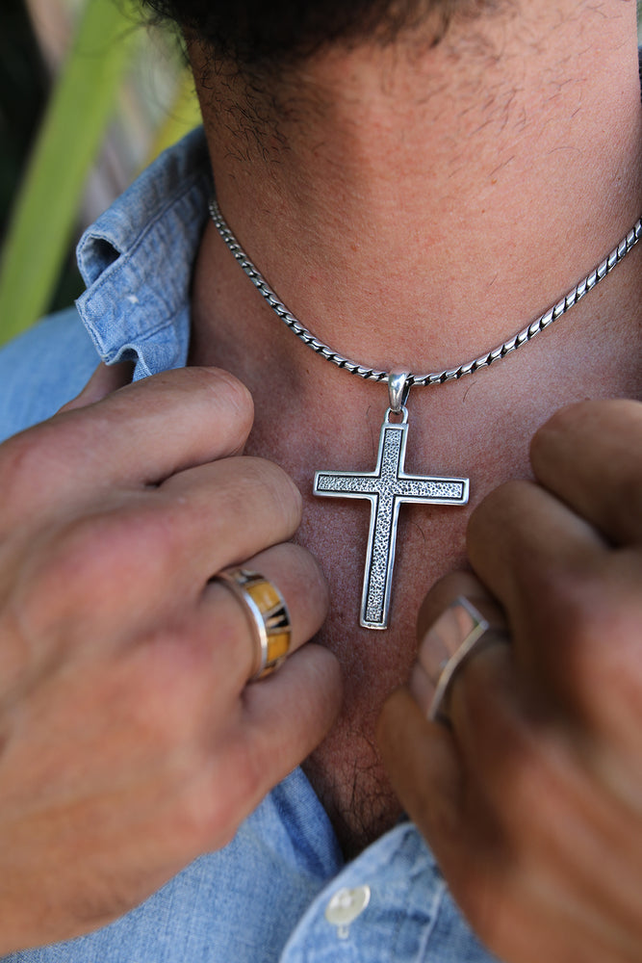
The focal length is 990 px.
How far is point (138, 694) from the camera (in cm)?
16.5
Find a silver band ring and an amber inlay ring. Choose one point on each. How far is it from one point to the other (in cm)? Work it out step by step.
Silver band ring: pixel (465, 652), depth ≈ 16.3 cm
Amber inlay ring: pixel (262, 617), depth ≈ 17.9 cm
Offset across the image ≈ 3.4 cm
Depth offset = 17.9 − 16.3 = 1.6 cm
Total distance = √(offset across the image² + depth offset²) = √(3.4² + 1.6²) = 3.8 cm
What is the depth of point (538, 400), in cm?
23.0
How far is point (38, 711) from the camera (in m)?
0.169
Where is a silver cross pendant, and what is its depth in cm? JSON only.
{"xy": [388, 502], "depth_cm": 22.7}
